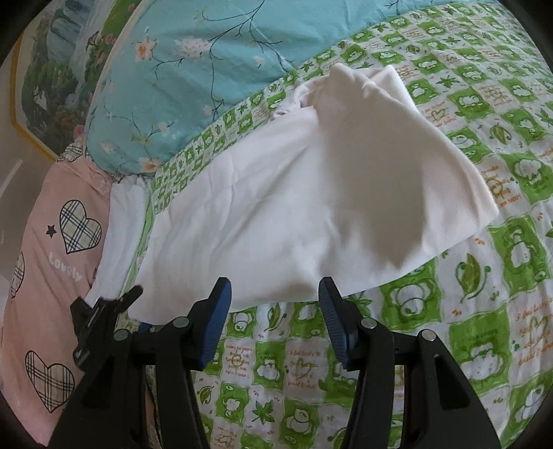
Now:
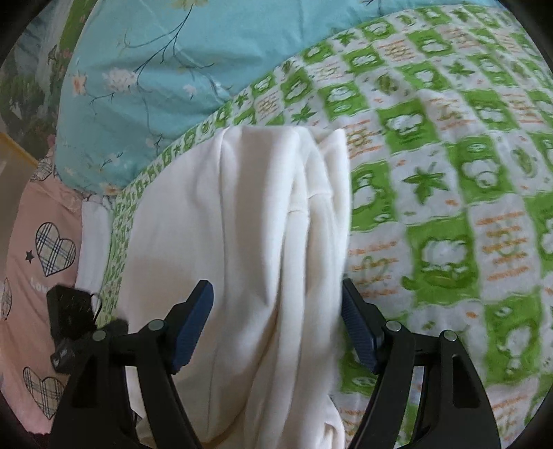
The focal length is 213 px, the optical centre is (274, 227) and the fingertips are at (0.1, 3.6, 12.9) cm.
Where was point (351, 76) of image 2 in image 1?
[390, 47]
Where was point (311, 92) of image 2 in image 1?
[366, 55]
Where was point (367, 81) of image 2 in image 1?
[401, 49]
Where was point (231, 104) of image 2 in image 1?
[297, 70]
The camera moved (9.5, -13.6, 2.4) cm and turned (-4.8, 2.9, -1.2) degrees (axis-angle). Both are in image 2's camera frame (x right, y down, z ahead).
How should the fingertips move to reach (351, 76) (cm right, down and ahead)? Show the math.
Same point in image 1: (390, 47)
Lens distortion: too large to triangulate
Estimated depth ~ 15.1 cm
Right of the camera ~ 7.2 cm
Down from the camera ~ -14.0 cm
From the fingertips = (right, down, depth) - fingertips = (7.2, -14.0, 15.1) - (0.1, 3.6, 12.9) = (7.1, -17.6, 2.2) cm
Is that point where the fingertips would close? no
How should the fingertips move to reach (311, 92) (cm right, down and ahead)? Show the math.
Same point in image 1: (366, 55)
Lens distortion: too large to triangulate
Estimated depth ~ 17.6 cm
Right of the camera ~ 3.6 cm
Down from the camera ~ -13.3 cm
From the fingertips = (right, down, depth) - fingertips = (3.6, -13.3, 17.6) - (0.1, 3.6, 12.9) = (3.5, -16.9, 4.7) cm
Is that point where the fingertips would close? no
